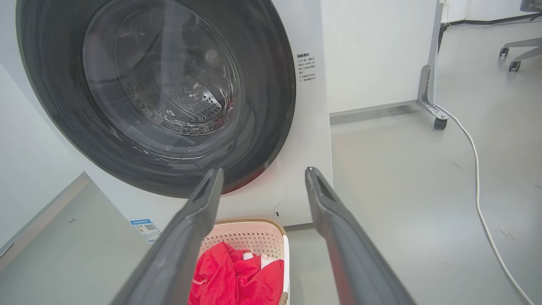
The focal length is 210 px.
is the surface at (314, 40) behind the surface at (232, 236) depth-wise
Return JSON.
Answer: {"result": false}
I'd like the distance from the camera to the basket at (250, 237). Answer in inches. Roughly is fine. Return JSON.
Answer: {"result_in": 21}
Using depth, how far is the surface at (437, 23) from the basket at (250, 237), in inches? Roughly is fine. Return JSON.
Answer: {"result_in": 43}
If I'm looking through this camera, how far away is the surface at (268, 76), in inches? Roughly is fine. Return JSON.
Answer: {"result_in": 14}
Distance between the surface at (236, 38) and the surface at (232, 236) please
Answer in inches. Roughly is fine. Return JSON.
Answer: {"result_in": 17}
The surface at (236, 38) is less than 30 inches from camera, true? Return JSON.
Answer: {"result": true}
